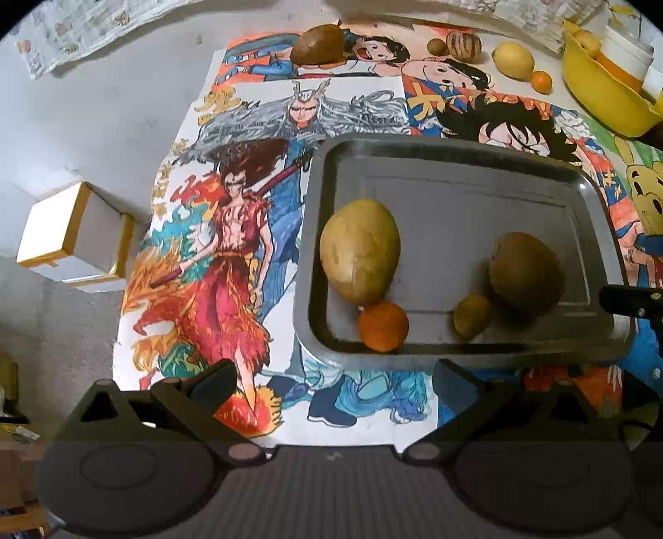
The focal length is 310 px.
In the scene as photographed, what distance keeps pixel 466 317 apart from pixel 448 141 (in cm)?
16.9

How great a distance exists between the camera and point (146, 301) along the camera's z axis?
22.0 centimetres

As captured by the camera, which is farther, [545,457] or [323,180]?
[323,180]

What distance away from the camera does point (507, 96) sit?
285 millimetres

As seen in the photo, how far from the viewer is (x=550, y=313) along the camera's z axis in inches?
8.20

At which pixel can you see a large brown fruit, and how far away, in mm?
(525, 279), 178 mm

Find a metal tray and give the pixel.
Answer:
(456, 174)

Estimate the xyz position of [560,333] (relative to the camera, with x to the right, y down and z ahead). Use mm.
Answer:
(187, 38, 203)

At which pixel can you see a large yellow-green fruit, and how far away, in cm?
(359,257), 18.3 cm

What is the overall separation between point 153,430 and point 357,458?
0.050 m

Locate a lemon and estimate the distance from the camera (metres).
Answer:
[513, 59], 0.273 metres

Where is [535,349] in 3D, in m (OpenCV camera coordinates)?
(0.152, 0.047, 0.193)

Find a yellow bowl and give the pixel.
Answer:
[600, 91]

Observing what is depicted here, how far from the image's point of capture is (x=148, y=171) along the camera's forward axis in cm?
65.8

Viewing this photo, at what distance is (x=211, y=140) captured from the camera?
0.903ft

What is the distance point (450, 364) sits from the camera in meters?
0.127

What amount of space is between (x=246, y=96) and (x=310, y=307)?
26.4cm

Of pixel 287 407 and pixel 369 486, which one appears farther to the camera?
pixel 287 407

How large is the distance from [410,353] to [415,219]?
10.9 centimetres

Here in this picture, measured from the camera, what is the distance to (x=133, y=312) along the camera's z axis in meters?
0.213

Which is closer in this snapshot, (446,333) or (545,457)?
(545,457)

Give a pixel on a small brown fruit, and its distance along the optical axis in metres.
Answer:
(473, 316), 0.194 metres

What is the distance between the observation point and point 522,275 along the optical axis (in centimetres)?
17.9
